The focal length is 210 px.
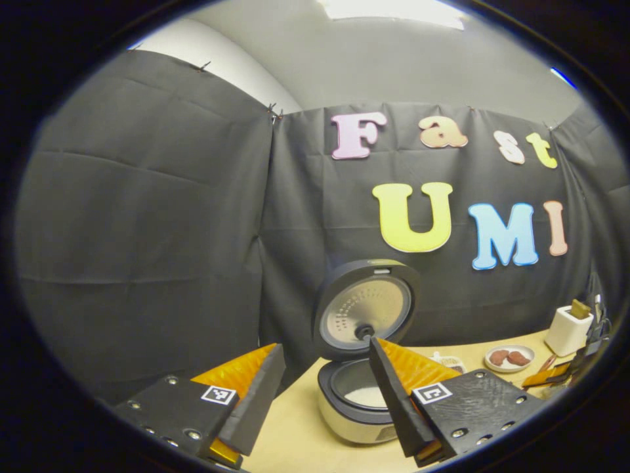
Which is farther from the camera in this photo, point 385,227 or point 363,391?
point 385,227

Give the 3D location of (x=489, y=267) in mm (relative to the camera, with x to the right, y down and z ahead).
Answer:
(731, 148, 645)

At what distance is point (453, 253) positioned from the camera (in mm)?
717

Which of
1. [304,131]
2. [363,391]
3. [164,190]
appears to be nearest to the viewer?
[363,391]

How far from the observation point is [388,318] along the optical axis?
0.405m

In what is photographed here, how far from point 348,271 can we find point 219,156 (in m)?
0.801

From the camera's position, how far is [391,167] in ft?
2.797

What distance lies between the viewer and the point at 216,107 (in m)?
0.746

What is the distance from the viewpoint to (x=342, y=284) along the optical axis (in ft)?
1.135

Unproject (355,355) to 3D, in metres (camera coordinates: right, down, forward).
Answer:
(0.083, 0.289, 0.378)

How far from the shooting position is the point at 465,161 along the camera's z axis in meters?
0.736

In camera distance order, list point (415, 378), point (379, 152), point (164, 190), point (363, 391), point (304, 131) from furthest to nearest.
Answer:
point (304, 131)
point (379, 152)
point (164, 190)
point (363, 391)
point (415, 378)

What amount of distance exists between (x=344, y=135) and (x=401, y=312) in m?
0.954

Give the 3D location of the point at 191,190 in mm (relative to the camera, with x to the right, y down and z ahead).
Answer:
(-465, -197, 675)

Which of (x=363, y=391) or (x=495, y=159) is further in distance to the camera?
(x=495, y=159)

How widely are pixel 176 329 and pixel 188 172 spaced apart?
64.5 cm

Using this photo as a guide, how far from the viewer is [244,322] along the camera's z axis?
806 mm

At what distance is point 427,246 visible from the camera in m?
0.737

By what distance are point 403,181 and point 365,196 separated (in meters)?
0.187

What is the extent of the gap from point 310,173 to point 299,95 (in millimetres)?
2283

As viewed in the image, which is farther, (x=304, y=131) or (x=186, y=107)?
(x=304, y=131)

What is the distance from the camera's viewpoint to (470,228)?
70.2cm

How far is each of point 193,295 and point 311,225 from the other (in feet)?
1.921
